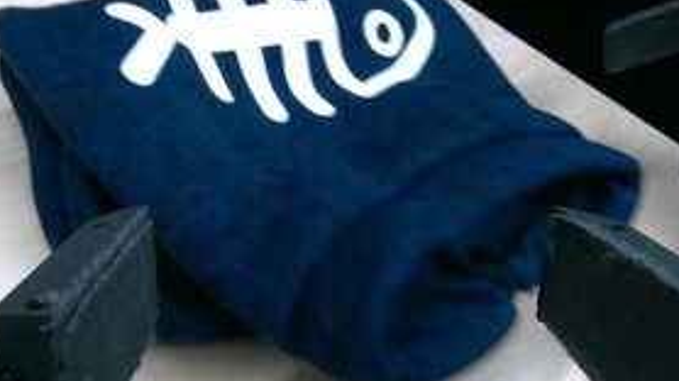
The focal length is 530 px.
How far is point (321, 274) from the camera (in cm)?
12.5
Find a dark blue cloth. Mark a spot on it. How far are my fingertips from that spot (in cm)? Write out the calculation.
Where the fingertips would meet: pixel (348, 240), depth ≈ 11.4 cm
Dark blue cloth: pixel (301, 113), depth ≈ 19.4 cm
Forward = object depth - fingertip depth = 19.4 - 11.4 = 8.0 cm
Right of the fingertips ≈ -1.0 cm
Down from the fingertips ≈ -4.1 cm
Straight-line distance = sqrt(forward^2 + right^2 + down^2) = sqrt(8.0^2 + (-1.0)^2 + (-4.1)^2) = 9.0 cm
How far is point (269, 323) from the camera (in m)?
0.125
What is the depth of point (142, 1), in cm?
17.9
